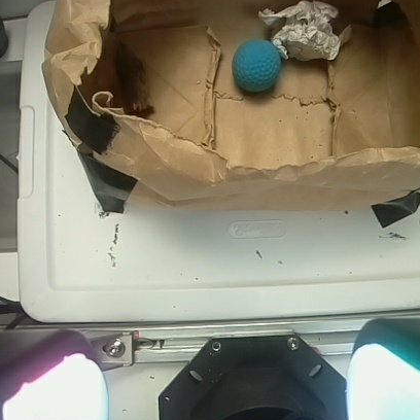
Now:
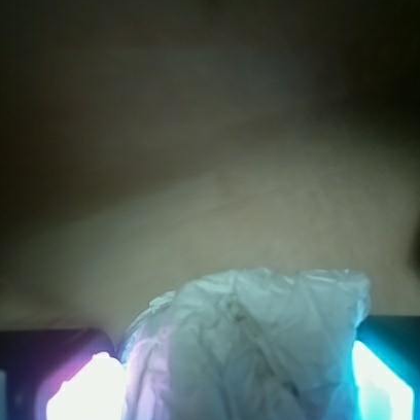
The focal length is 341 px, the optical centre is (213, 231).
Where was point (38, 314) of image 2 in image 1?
[190, 39]
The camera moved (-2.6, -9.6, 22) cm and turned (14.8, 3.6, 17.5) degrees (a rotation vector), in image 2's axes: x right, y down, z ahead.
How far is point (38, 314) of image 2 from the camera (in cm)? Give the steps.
In image 1: (190, 39)
Lens distortion: too large to triangulate
Depth by eye: about 9.6 cm
